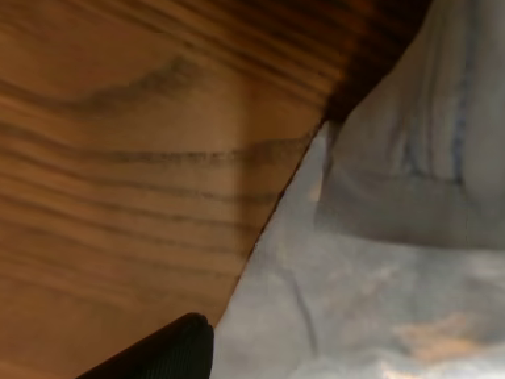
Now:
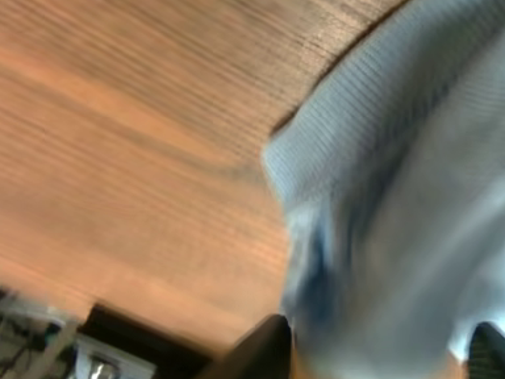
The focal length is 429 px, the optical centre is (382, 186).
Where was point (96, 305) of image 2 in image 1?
out of view
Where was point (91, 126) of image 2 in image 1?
out of view
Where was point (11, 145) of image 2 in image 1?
out of view
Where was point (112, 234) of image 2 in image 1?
out of view
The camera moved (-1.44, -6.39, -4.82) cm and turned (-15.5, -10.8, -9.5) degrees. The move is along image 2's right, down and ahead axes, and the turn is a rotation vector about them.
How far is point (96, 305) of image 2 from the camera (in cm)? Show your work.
Match in image 1: out of view, so can't triangulate
Depth: about 26.2 cm
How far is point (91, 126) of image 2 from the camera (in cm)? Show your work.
Match in image 1: out of view, so can't triangulate
Depth: about 12.6 cm
